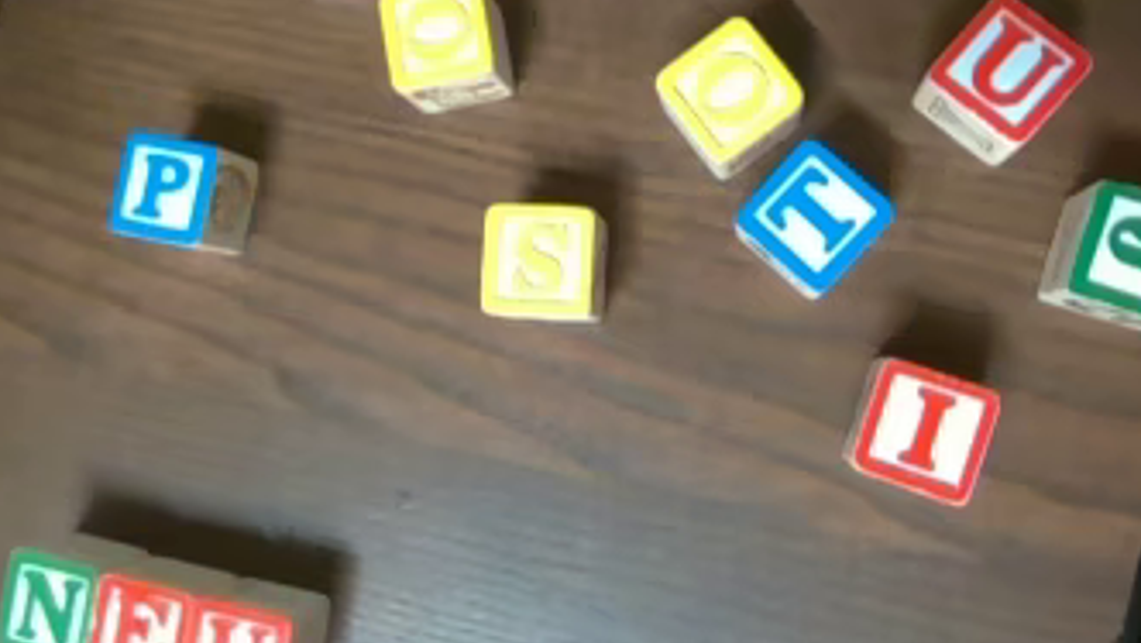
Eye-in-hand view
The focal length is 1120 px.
estimated depth of the yellow-topped cube at pixel (726, 91)	11.7 inches
the yellow-topped cube at pixel (726, 91) width across	1.2 inches
